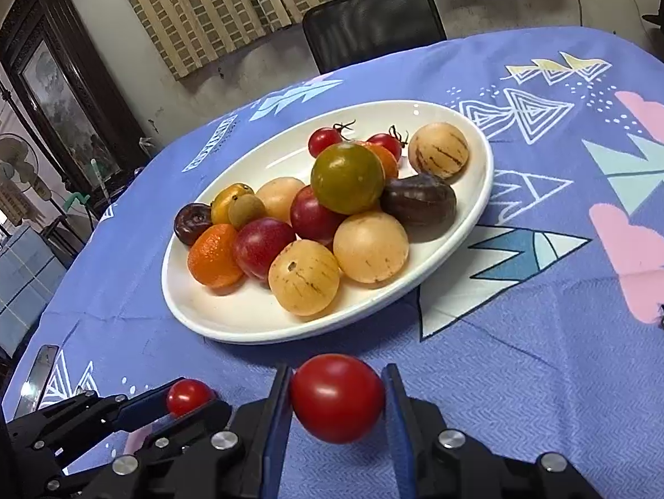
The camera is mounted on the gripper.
(1) Which one is more distant from the lens: the dark purple fruit at [192, 218] or the white plate at [248, 314]?
Solution: That would be the dark purple fruit.
(2) For my lab report, what is the width of the red tomato at [336, 391]? Round it.
Solution: Something like 3cm.
(3) what is distance of the red tomato at [336, 391] to the camera
Round it.
Solution: Approximately 10cm.
